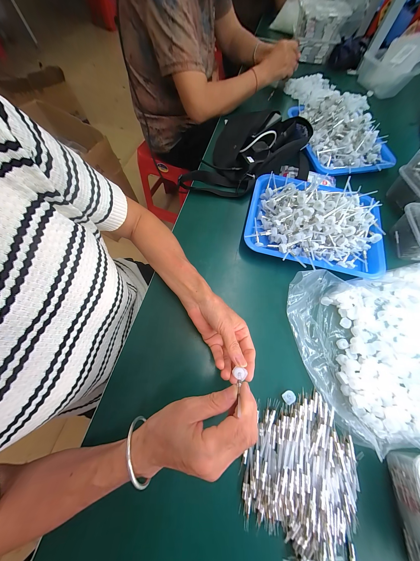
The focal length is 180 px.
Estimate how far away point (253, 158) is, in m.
0.43
